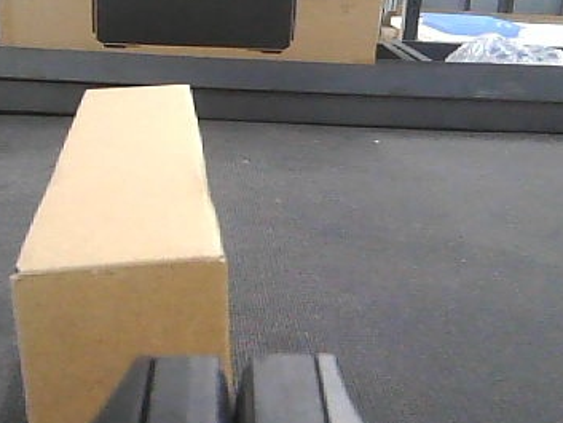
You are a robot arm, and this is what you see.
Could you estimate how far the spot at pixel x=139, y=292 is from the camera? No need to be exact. 20 cm
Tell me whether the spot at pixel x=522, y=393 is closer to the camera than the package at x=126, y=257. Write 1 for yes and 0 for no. 0
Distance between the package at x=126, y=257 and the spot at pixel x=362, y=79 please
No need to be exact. 81 cm
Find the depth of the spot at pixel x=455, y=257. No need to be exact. 63 cm
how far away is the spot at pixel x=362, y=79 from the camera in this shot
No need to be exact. 98 cm
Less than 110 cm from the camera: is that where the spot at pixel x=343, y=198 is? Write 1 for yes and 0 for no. 1
